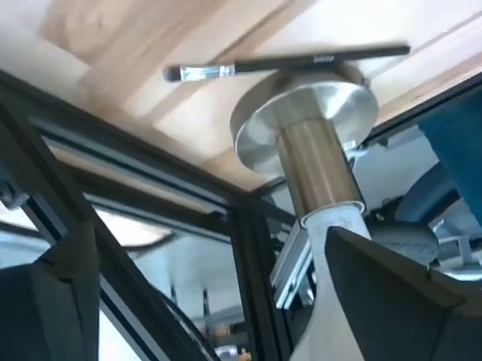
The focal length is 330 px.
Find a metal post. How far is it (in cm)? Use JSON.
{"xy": [317, 186], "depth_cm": 19.1}
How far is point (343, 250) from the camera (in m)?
0.094
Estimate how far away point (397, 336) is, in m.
0.073
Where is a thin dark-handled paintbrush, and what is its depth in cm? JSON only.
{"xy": [292, 64], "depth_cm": 18.4}
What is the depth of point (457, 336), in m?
0.056
